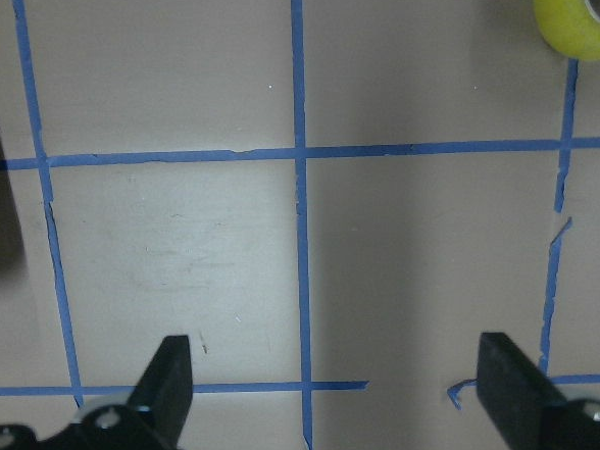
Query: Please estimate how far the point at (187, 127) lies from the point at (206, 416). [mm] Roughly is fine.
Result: 301 millimeters
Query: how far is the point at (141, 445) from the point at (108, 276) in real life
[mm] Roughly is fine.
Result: 413 millimeters
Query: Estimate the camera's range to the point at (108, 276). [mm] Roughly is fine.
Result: 470 millimeters
